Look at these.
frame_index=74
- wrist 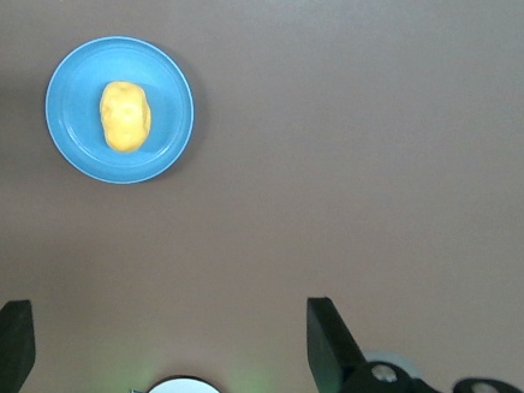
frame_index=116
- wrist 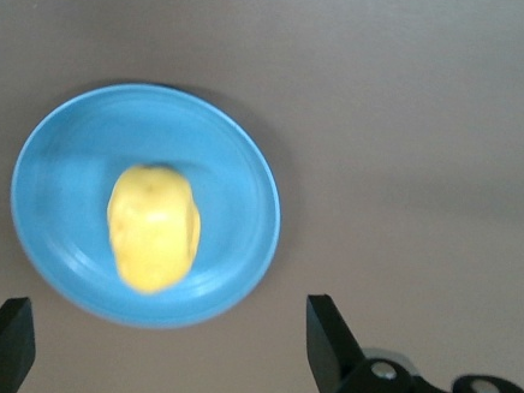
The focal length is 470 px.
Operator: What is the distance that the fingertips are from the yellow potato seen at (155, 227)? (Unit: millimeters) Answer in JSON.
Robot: {"value_mm": 145}
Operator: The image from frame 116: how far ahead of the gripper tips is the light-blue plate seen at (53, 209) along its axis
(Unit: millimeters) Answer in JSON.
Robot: {"value_mm": 200}
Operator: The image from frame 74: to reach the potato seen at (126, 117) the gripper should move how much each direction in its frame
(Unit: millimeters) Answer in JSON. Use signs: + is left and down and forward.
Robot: {"left_mm": 79, "down_mm": -36, "forward_mm": 430}
